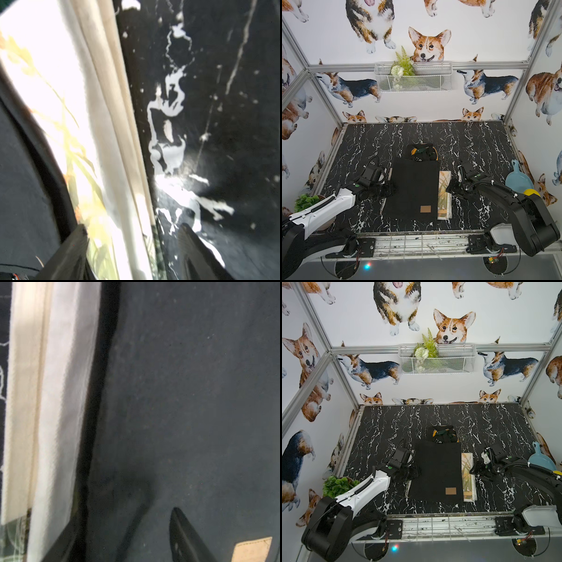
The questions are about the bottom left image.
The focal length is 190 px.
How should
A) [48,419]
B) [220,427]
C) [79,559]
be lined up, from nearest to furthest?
[79,559]
[48,419]
[220,427]

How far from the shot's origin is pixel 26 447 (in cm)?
10.7

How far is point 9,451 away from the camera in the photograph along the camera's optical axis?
10.3 centimetres

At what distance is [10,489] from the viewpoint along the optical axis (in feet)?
0.351

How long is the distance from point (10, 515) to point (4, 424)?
5.0cm

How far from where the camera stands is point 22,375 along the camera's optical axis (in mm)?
98

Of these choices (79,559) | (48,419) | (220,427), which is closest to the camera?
(79,559)

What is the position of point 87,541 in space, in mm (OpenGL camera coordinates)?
(-35, -72, -127)

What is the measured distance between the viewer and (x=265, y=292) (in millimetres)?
124

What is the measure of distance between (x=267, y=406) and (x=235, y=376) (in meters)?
0.054

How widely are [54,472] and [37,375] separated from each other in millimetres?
52

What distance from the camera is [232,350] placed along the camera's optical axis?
11.9 centimetres

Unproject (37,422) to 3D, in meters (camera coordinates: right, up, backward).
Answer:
(-0.059, 0.000, -0.106)

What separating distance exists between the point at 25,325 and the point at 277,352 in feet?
0.568

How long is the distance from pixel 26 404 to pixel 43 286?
58 mm

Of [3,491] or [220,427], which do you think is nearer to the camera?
[3,491]

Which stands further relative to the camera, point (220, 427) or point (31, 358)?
point (220, 427)

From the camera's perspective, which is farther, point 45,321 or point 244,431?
point 244,431

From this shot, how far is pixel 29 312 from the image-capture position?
0.300ft

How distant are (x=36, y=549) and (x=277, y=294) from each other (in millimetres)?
220

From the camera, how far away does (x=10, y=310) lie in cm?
9.2

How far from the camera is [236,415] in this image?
13.9 cm

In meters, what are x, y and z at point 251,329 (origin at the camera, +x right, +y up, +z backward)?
(0.072, 0.057, -0.125)
